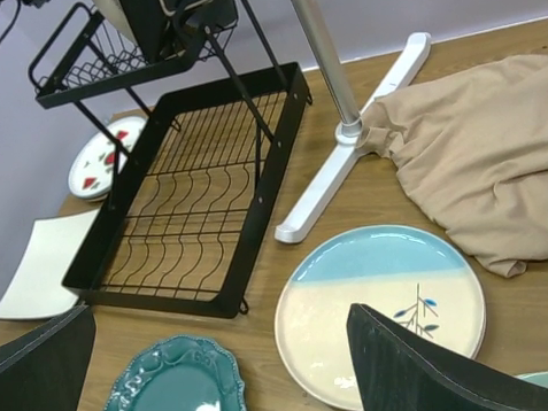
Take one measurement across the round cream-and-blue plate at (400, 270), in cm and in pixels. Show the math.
Physical span ≈ 20.7 cm
Opposite edges: (282, 357), (467, 265)
Apparent span = √((467 - 282)² + (357 - 265)²) = 207 px
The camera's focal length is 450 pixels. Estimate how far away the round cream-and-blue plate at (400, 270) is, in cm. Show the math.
Depth = focal length × physical span / apparent span = 450 × 20.7 / 207 = 45.0 cm
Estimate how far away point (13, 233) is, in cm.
88.3
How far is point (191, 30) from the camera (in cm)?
47.3
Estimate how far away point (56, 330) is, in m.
0.120
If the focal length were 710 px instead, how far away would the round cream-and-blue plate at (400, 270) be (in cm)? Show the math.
Depth = focal length × physical span / apparent span = 710 × 20.7 / 207 = 71.0 cm
